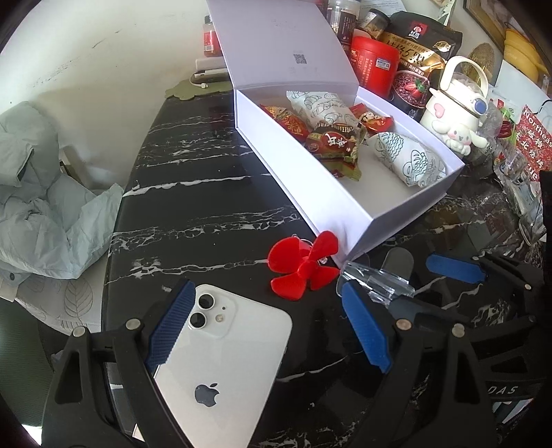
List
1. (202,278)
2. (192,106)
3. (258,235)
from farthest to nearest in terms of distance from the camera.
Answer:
(192,106)
(258,235)
(202,278)

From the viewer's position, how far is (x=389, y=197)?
0.670 feet

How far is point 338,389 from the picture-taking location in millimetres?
102

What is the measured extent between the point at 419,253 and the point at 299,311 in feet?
0.437

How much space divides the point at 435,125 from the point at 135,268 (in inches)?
15.16

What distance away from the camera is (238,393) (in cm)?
9.5

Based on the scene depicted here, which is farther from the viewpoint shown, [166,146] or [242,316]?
[166,146]

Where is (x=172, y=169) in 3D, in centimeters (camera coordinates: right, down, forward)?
(-10.8, -5.7, 21.6)

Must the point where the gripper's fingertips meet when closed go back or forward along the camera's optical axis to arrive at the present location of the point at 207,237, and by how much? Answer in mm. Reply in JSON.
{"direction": "forward", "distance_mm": 37}

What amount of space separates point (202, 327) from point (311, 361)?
74 mm

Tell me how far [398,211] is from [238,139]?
20.5 centimetres

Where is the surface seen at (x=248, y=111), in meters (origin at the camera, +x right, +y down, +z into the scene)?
(-0.023, -0.122, 0.212)

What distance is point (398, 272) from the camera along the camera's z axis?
0.438 feet

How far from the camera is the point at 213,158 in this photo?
9.01 inches

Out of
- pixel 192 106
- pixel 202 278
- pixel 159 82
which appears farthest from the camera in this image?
pixel 159 82

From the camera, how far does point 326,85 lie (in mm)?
268

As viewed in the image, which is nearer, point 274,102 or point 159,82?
point 274,102

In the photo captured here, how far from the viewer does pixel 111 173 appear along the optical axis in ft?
1.910

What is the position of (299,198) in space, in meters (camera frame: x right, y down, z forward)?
(0.026, -0.019, 0.179)

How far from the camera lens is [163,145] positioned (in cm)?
24.5

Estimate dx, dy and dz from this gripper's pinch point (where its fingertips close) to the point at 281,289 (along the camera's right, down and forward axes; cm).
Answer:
(0.8, 1.1, 0.5)

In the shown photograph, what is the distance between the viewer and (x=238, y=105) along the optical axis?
234 mm

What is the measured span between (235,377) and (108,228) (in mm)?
520

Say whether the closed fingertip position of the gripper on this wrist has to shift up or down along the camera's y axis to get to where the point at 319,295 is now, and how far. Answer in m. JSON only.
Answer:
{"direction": "down", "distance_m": 0.019}

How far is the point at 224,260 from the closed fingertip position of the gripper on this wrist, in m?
0.043

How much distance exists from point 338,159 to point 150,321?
198 mm

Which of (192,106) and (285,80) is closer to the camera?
(285,80)
